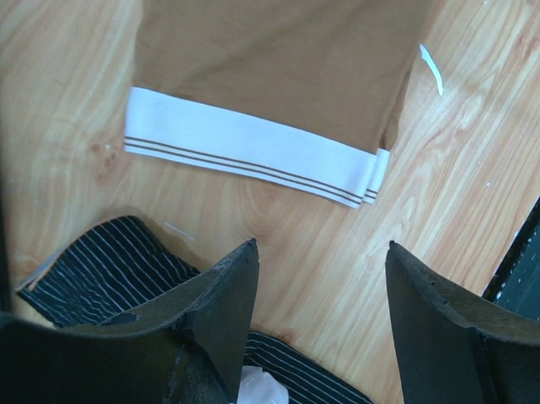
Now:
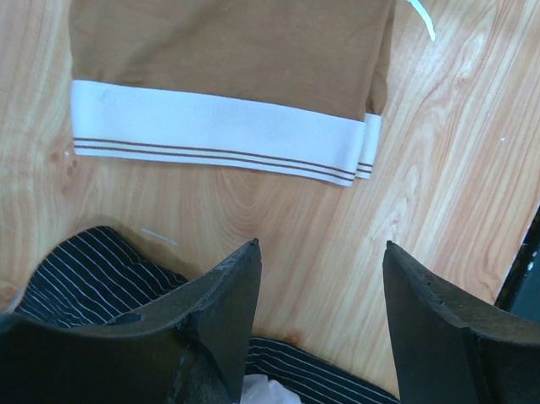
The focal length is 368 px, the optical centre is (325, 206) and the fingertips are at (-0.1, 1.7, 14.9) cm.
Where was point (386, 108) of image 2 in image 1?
[395, 145]
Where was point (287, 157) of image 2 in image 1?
[306, 176]
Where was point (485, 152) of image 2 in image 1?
[472, 193]
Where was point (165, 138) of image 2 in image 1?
[202, 146]
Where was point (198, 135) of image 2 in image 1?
[232, 147]
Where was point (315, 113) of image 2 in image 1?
[336, 142]
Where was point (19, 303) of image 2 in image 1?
[43, 277]
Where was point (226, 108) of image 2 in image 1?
[260, 128]
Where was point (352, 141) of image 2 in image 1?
[363, 169]
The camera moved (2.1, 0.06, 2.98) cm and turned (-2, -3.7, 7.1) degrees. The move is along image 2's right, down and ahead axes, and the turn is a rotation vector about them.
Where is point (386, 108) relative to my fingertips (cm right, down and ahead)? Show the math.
Same point in image 1: (395, 145)
Lens distortion: small
With the camera's turn undone = (395, 145) rotated by (2, 3.7, -7.1) degrees = (411, 121)
Parallax in x = 411 - 386 = 25 px
Pixels from centre = 411 - 325 = 86 px
Depth = (focal length × move right - pixels from centre × move ahead) / parallax = (368 × 2.1 - 86 × 2.98) / 25 = (772.8 - 256.28) / 25 = 516.52 / 25 = 20.7 cm
Right of the camera = (x - centre x) × depth / focal length = (386 - 325) × 20.7 / 368 = 3.4 cm
Down from the camera = (y - centre y) × depth / focal length = (108 - 206) × 20.7 / 368 = -5.5 cm
From the fingertips = (right, down, depth) - fingertips = (3.4, -5.5, 20.7) - (-0.1, 1.7, 14.9) = (3.5, -7.2, 5.8) cm
Between the fingers? no
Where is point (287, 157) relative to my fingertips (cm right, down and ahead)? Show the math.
Same point in image 1: (306, 176)
Lens distortion: small
With the camera's turn undone = (306, 176) rotated by (2, 3.7, -7.1) degrees = (325, 164)
Parallax in x = 325 - 287 = 38 px
Pixels from centre = 325 - 325 = 0 px
Depth = (focal length × move right - pixels from centre × move ahead) / parallax = (368 × 2.1 - 0 × 2.98) / 38 = (772.8 - 0) / 38 = 772.8 / 38 = 20.3 cm
Right of the camera = (x - centre x) × depth / focal length = (287 - 325) × 20.3 / 368 = -2.1 cm
Down from the camera = (y - centre y) × depth / focal length = (157 - 206) × 20.3 / 368 = -2.7 cm
From the fingertips = (right, down, depth) - fingertips = (-2.1, -2.7, 20.3) - (-0.1, 1.7, 14.9) = (-2.0, -4.4, 5.4) cm
Between the fingers? no
